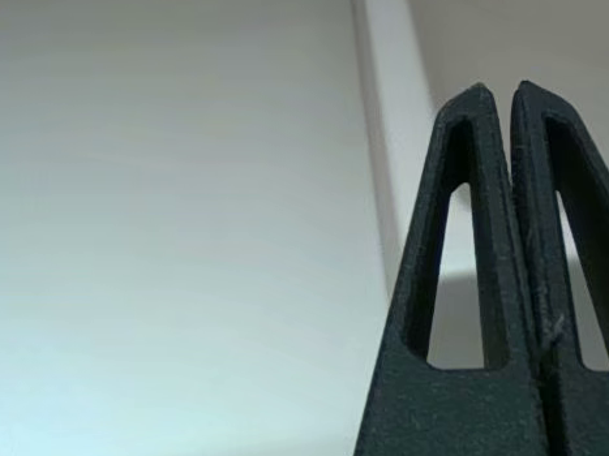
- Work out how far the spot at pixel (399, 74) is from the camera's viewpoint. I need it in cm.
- 24.9 cm.
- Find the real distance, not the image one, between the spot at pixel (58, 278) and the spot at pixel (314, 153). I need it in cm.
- 10.3 cm.
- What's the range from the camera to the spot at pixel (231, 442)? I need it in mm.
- 246 mm.
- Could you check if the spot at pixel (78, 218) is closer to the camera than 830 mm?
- Yes.
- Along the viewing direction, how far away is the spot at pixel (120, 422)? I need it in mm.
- 257 mm.
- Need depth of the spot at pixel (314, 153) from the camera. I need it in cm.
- 33.6 cm.
